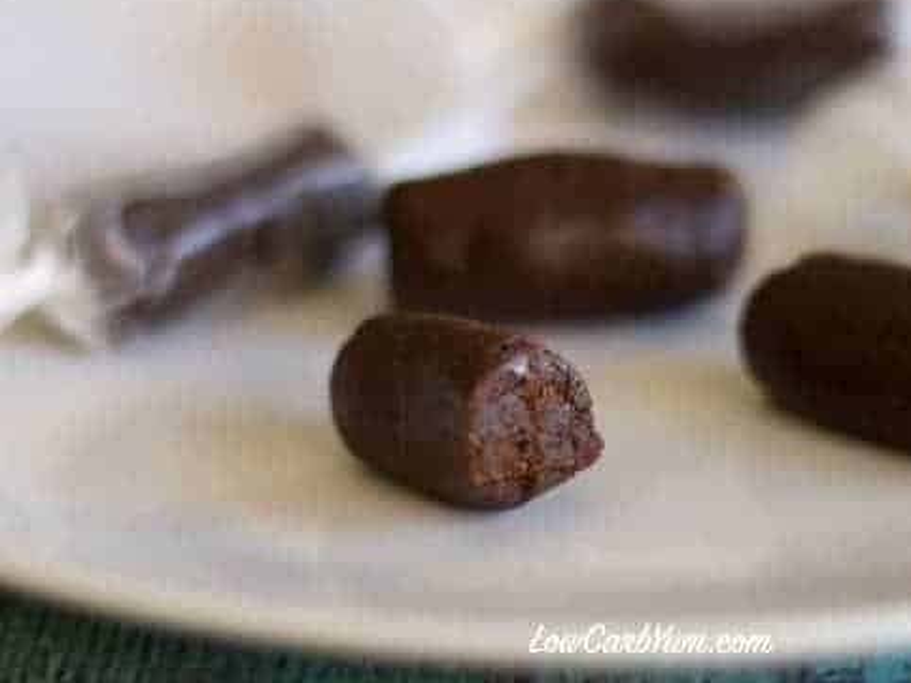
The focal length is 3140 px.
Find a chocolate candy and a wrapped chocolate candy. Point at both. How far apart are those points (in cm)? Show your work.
Chocolate candy: pixel (564, 237), depth ≈ 30.9 cm
Wrapped chocolate candy: pixel (734, 44), depth ≈ 36.4 cm
Difference across the image ≈ 2.8 cm
Depth difference = 36.4 − 30.9 = 5.5 cm
Straight-line distance = √(difference across the image² + depth difference²) = √(2.8² + 5.5²) = 6.2 cm
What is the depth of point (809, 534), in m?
0.277
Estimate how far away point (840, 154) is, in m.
0.356
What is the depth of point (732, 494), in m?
0.285
